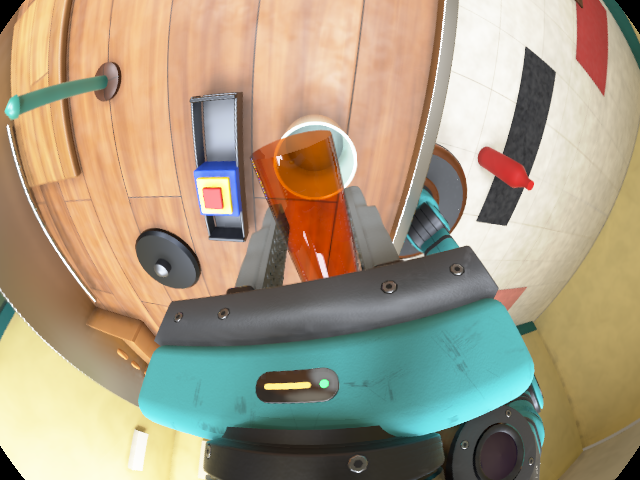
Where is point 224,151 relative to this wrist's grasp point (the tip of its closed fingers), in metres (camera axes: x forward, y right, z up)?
(0.131, -0.129, 0.101)

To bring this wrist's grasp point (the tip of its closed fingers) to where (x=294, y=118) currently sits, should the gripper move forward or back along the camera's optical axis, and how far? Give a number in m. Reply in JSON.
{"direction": "forward", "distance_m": 0.122}

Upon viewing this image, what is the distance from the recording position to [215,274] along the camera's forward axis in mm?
441

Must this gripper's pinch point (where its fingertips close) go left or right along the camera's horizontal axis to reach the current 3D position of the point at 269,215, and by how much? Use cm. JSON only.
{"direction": "left", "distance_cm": 2.7}

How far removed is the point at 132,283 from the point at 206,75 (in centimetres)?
54.3

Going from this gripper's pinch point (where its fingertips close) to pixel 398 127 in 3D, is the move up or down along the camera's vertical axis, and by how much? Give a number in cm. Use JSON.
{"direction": "up", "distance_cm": 13.6}

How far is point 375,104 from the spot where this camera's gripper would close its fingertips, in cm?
20.9

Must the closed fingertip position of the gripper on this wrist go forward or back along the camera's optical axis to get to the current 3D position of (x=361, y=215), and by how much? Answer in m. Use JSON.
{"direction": "back", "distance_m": 0.040}

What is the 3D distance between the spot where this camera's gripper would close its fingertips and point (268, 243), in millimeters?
50

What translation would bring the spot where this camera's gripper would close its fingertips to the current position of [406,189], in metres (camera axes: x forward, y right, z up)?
(0.177, 0.135, 0.056)

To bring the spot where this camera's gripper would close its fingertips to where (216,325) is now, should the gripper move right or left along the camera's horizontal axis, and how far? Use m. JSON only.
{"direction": "left", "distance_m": 0.029}

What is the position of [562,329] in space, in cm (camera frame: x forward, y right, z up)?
(221.5, 437.3, -161.4)

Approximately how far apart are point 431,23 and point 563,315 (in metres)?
5.000

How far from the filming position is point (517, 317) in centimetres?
265.9

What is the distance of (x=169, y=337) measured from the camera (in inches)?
2.40

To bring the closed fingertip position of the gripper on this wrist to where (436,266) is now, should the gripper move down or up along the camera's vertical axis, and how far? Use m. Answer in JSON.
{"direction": "down", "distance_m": 0.029}

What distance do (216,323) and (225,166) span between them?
0.848 feet

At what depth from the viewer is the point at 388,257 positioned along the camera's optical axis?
3.34 inches

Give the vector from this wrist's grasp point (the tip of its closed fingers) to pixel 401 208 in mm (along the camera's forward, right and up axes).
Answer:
(195, 132, 29)

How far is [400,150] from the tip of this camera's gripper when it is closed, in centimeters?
22.1
